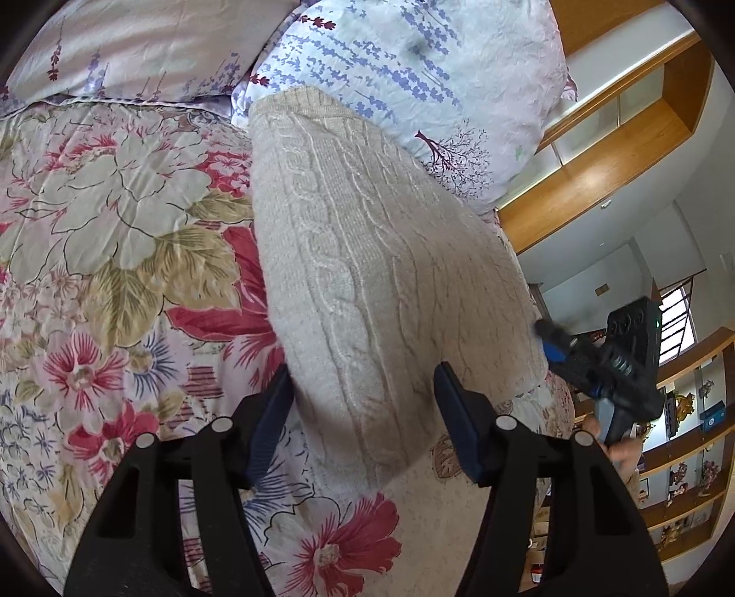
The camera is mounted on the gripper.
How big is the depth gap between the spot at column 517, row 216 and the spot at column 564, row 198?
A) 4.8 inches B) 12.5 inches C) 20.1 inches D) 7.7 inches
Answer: D
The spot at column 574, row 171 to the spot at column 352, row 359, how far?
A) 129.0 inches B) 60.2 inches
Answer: B
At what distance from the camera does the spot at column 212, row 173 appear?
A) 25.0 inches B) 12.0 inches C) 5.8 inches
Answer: C
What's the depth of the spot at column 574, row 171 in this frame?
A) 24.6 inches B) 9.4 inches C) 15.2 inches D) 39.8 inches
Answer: D
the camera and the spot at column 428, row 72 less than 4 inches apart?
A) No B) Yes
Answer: A
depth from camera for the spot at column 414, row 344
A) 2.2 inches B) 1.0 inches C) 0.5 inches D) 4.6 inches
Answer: D
